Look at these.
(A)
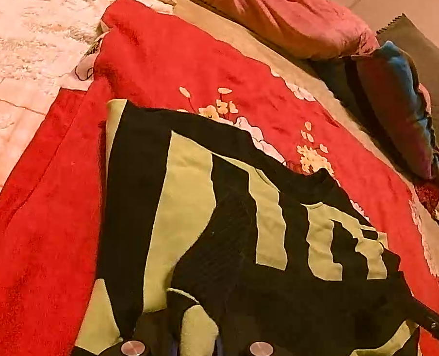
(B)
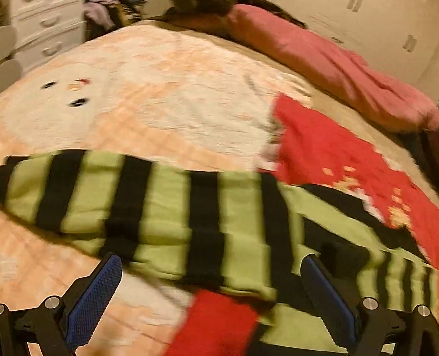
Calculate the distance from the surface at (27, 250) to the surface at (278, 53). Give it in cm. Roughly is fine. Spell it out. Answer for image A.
seventy-seven centimetres

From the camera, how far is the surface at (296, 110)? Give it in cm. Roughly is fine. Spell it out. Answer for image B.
forty-four centimetres

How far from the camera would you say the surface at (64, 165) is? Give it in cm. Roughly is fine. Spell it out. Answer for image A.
nineteen centimetres

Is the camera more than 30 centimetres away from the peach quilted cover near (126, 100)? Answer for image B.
yes

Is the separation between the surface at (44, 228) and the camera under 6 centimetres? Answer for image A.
no

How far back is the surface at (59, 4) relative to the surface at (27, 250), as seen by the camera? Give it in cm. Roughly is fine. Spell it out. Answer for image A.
eighteen centimetres

